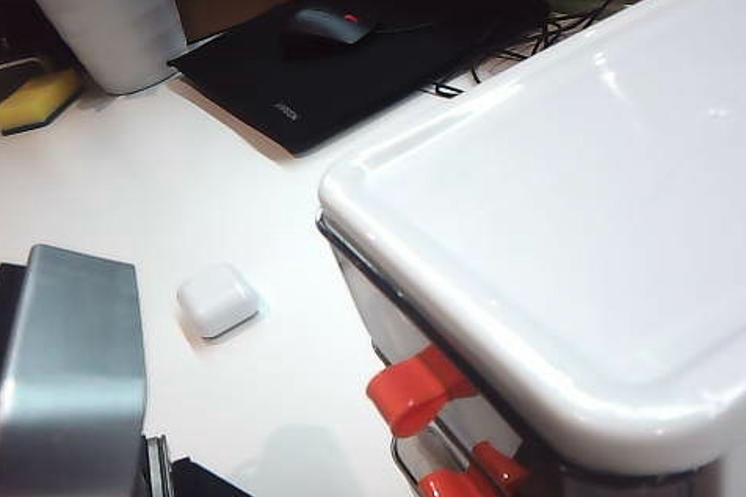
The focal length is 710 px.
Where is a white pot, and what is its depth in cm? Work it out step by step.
Pixel: (115, 16)
Edge pixels: (71, 47), (174, 6)
Apparent span = √((174 − 71)² + (47 − 6)²) = 111 px
True span ≈ 13.1 cm
Depth = focal length × true span ÷ apparent span = 710 × 13.1 ÷ 111 = 83.8 cm
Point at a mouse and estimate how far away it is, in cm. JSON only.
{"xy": [317, 29], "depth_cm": 69.5}
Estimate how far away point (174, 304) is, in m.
0.476
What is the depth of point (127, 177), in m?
0.670
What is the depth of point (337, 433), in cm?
34.5
